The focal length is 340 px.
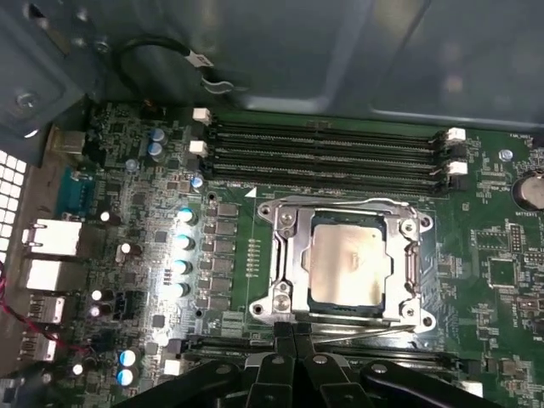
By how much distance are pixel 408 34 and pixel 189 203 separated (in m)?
0.14

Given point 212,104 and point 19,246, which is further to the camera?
point 212,104

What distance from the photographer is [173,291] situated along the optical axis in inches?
7.05

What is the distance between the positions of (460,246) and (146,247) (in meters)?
0.18

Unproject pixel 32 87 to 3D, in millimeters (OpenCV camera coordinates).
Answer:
(-96, -48, 135)

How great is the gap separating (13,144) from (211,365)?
5.25 inches

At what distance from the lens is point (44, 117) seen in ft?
0.49

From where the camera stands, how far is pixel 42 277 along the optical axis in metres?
0.16

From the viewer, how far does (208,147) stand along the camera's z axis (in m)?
0.19

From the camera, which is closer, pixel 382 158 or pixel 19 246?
pixel 19 246

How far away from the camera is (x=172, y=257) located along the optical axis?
19.0 cm

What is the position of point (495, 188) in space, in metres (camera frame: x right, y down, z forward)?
(0.138, -0.012, 0.203)

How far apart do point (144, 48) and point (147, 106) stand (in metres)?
0.05

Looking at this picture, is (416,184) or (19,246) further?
(416,184)

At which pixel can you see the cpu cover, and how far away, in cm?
(408,256), 18.7 cm

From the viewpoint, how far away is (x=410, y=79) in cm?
17.2

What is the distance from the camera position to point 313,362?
11.3 centimetres

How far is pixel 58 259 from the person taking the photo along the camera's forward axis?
6.47 inches
